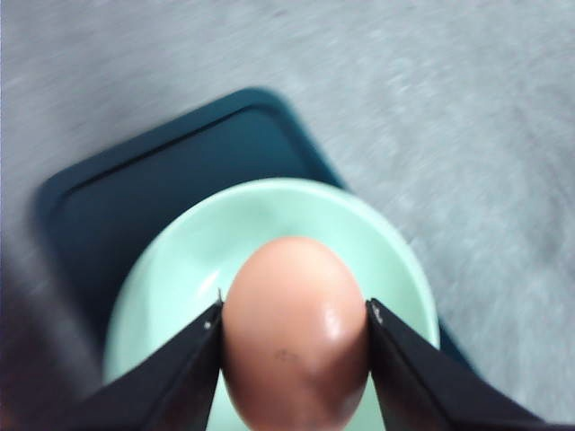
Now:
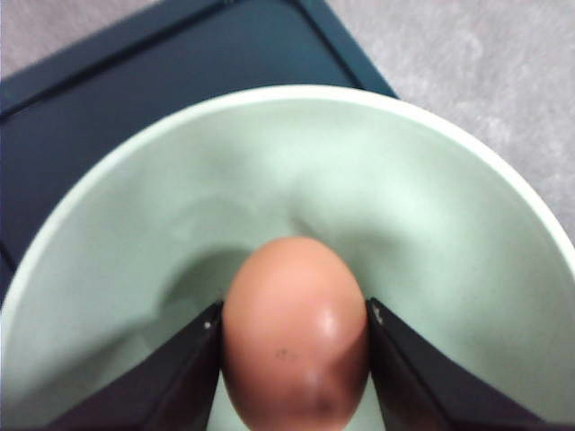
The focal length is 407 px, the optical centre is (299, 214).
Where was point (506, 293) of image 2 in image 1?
[392, 298]
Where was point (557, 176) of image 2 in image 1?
[441, 235]
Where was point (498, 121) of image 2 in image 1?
[404, 196]
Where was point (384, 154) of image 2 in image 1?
[328, 218]
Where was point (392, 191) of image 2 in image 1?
[332, 238]
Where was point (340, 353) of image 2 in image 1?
moved
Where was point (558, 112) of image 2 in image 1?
[443, 191]
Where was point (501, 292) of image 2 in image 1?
[390, 297]
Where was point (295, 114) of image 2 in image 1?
[279, 195]
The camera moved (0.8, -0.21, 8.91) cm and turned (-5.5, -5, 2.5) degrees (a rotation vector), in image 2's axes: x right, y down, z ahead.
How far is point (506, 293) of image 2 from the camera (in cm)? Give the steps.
Match in image 1: (392, 298)
Lens distortion: small
Without the rotation = (392, 298) rotated by (5.5, 5, -2.5) degrees = (431, 255)
Disparity in x = 431 - 506 = -75 px
Pixels from centre = 431 - 299 = 132 px
Depth = (focal length * move right - pixels from centre * move ahead) / disparity = (407 * 0.8 - 132 * 8.91) / (-75) = (325.6 - 1176.12) / (-75) = -850.52 / (-75) = 11.3 cm
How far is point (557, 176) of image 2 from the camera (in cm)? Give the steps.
Match in image 1: (441, 235)
Lens distortion: small
Without the rotation = (441, 235) rotated by (5.5, 5, -2.5) degrees = (482, 189)
Disparity in x = 482 - 557 = -75 px
Pixels from centre = 482 - 299 = 183 px
Depth = (focal length * move right - pixels from centre * move ahead) / disparity = (407 * 0.8 - 183 * 8.91) / (-75) = (325.6 - 1630.53) / (-75) = -1304.93 / (-75) = 17.4 cm
